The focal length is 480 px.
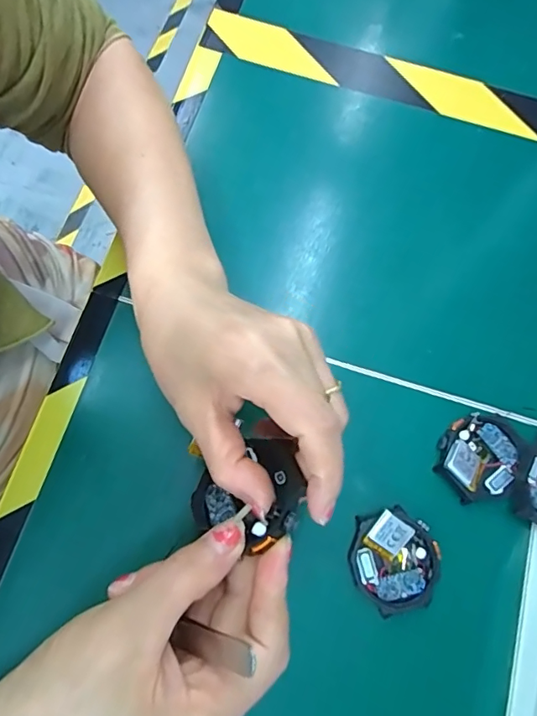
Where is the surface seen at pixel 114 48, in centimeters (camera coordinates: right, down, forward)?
(-9.1, -18.3, 28.4)

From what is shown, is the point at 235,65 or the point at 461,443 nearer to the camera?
the point at 461,443

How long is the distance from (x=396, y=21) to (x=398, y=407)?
0.457 metres

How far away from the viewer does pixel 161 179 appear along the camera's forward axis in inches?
10.26

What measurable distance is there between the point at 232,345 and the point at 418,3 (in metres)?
0.509

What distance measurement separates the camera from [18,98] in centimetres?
25.4

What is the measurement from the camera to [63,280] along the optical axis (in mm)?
470

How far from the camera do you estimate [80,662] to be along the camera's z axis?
16.8 centimetres

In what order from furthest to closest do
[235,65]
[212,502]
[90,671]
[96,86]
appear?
[235,65] > [96,86] > [212,502] > [90,671]

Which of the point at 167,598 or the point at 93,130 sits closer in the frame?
the point at 167,598

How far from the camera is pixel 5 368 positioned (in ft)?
1.252

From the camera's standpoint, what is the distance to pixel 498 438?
291 millimetres

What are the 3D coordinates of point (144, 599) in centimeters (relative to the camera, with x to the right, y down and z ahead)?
(-4.5, 8.8, 17.4)

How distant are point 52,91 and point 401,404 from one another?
0.271m

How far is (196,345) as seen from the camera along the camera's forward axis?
0.630 ft

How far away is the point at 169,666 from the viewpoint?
0.173 m

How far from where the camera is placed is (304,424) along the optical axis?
0.171 metres

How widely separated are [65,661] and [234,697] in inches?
2.41

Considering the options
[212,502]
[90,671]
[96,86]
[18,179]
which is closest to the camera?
[90,671]

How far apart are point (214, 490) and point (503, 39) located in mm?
599

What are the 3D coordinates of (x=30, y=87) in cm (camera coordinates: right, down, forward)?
(-12.5, -14.2, 25.2)

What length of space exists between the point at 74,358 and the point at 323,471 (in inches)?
8.00

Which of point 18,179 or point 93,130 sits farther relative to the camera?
point 18,179
